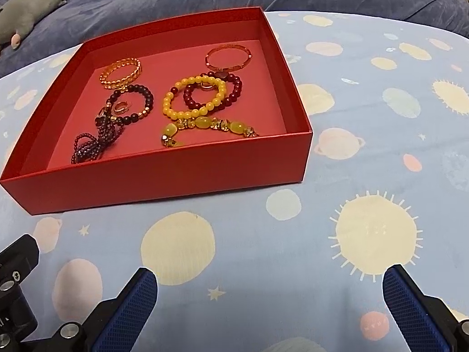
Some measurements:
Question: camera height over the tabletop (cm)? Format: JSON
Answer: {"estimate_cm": 16.7}

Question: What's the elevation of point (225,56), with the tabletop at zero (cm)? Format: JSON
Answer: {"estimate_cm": 0.0}

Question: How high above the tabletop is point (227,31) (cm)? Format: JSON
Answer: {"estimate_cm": 1.9}

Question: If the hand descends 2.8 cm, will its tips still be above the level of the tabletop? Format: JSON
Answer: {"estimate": true}

